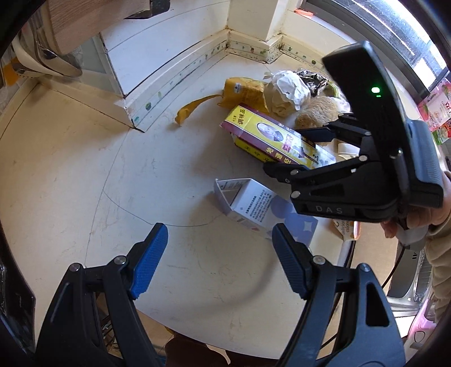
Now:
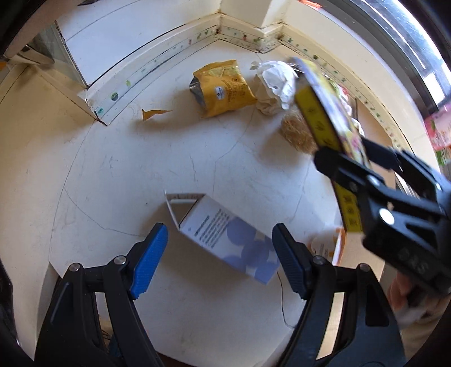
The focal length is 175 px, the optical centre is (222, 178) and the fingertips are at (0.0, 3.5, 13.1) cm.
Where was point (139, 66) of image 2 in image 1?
[168, 79]
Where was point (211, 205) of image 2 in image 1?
[256, 187]
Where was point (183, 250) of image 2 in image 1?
[232, 232]
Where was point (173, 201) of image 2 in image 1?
[222, 188]
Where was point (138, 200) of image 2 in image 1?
[184, 194]
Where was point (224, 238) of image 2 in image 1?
[269, 214]
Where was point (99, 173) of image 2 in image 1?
[142, 174]
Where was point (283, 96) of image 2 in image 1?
[295, 99]
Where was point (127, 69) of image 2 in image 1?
[159, 81]
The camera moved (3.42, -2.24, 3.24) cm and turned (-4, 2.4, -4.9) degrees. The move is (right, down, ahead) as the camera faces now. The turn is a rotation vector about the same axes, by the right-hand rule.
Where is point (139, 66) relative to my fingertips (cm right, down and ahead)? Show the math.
Match in image 1: (168, 79)
Lens distortion: too large to triangulate
Depth by eye ≈ 18.9 cm
Right of the camera ≈ -11.8 cm
Down from the camera ≈ -15.9 cm
From the fingertips = (right, down, depth) - fingertips = (-11.8, -15.9, 18.9) - (0.0, 3.5, 13.1) = (-11.8, -19.4, 5.8) cm
Between the fingers? no
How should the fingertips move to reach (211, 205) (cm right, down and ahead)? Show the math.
Match in image 1: (256, 187)
Lens distortion: small
Without the rotation = (256, 187) rotated by (4, -2.4, 4.9) degrees = (248, 177)
Shift in x = 248 - 211 = 37 px
Pixels from centre = 248 - 222 = 26 px
Depth = (focal length × move right - pixels from centre × move ahead) / shift = (175 × 3.42 - 26 × 3.24) / 37 = (598.5 - 84.24) / 37 = 514.26 / 37 = 13.9 cm
Right of the camera = (x - centre x) × depth / focal length = (211 - 222) × 13.9 / 175 = -0.9 cm
Down from the camera = (y - centre y) × depth / focal length = (205 - 178) × 13.9 / 175 = 2.1 cm
From the fingertips = (right, down, depth) - fingertips = (-0.9, 2.1, 13.9) - (0.0, 3.5, 13.1) = (-0.9, -1.4, 0.8) cm
Between the fingers? maybe
